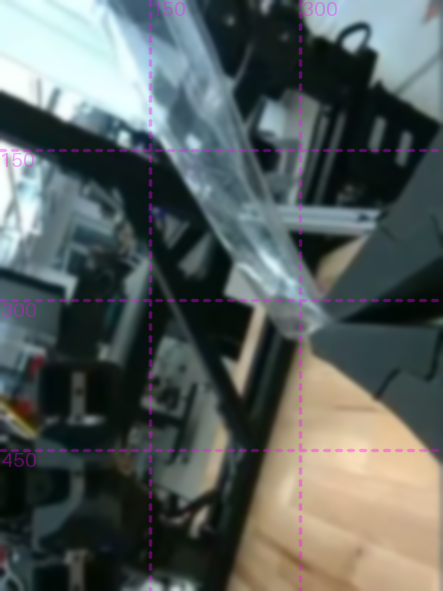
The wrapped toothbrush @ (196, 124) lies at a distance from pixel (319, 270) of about 496 mm.
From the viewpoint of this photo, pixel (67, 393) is 390 mm away.
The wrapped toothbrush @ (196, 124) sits 106 mm from the camera.
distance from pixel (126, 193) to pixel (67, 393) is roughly 237 mm
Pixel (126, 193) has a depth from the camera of 548 mm.
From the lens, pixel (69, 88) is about 3802 mm away.
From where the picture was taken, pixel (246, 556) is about 482 mm away.
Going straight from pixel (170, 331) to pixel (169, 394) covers 3258 mm.
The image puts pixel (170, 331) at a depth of 972 mm.
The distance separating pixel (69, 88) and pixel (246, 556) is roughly 3856 mm.
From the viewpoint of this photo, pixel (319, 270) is 588 mm away.
